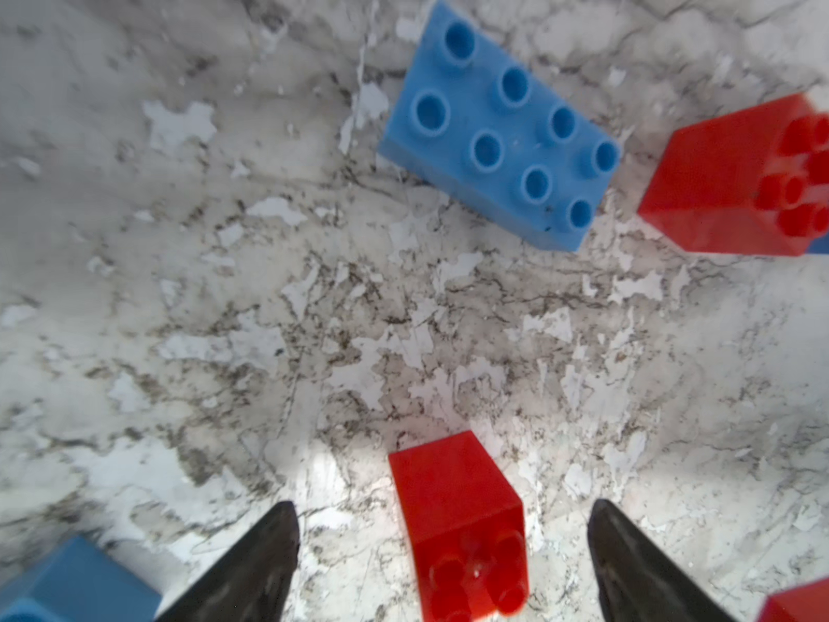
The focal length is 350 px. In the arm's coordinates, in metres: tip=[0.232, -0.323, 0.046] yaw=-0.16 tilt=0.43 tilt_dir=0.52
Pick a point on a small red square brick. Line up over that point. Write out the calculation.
Small red square brick: at (459, 517)
Where the gripper would land: (432, 506)
Gap right in the image ≈ 0.006 m
Gap up in the image ≈ -0.002 m
Image right, in the arm's axes = (cos(yaw), sin(yaw)) = (cos(-0.16), sin(-0.16)) = (0.987, -0.159)
Image up, in the arm's axes = (-sin(yaw), cos(yaw)) = (0.159, 0.987)
Move = gap right × image right + gap up × image up = 0.006 × (0.987, -0.159) + (-0.002) × (0.159, 0.987) = (0.006, -0.003) m
Goal = tip + move = (0.232, -0.323) + (0.006, -0.003) = (0.238, -0.326) m
Distance to move = √(0.006² + (-0.003)²) = 0.007 m
Already lined up (within 0.02 m)? 0.007 < 0.02, so yes
